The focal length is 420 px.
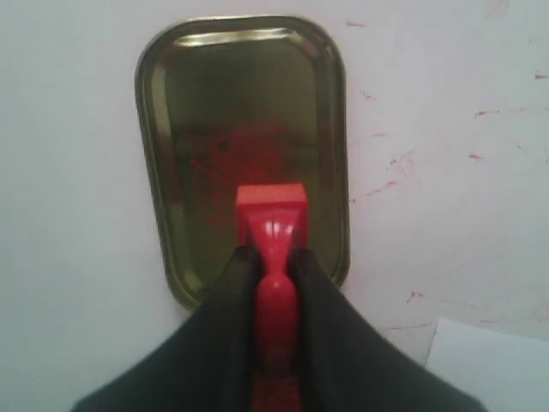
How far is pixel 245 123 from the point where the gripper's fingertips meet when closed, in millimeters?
93

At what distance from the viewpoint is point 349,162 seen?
0.650 ft

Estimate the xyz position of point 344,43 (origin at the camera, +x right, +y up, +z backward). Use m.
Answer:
(0.031, 0.063, -0.185)

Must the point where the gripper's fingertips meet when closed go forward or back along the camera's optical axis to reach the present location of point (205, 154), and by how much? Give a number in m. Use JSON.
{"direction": "forward", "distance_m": 0.070}

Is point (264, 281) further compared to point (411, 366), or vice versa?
point (264, 281)

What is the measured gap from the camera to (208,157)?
0.624 ft

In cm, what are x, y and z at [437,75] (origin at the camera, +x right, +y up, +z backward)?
(7.4, 5.0, -19.1)

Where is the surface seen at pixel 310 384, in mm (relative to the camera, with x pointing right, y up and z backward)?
(7, -39, -86)

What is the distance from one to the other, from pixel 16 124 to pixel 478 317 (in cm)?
24.0

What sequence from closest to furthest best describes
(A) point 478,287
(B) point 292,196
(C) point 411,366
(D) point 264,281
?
1. (C) point 411,366
2. (D) point 264,281
3. (B) point 292,196
4. (A) point 478,287

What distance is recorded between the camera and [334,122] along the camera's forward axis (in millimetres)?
192

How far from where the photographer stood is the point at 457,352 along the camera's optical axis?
22.6cm

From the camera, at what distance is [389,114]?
19.4 centimetres

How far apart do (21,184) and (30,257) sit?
0.034m

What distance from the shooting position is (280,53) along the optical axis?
182 mm

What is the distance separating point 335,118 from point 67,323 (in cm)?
16.2

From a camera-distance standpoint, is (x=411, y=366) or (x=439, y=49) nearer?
(x=411, y=366)

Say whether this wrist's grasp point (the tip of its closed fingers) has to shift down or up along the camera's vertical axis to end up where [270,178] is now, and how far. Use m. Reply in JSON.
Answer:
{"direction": "up", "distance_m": 0.038}

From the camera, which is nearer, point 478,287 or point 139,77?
point 139,77

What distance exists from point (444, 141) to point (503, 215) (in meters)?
0.049

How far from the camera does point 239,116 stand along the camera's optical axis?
0.613ft

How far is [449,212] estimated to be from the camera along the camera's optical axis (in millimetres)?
207

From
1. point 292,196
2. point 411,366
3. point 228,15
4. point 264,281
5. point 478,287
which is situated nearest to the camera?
point 411,366

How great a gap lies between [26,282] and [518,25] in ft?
0.832

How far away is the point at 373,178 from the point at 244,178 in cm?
6.1

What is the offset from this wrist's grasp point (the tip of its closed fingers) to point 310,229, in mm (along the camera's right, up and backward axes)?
(17, 14, -82)

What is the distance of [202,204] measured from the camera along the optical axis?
0.195 m
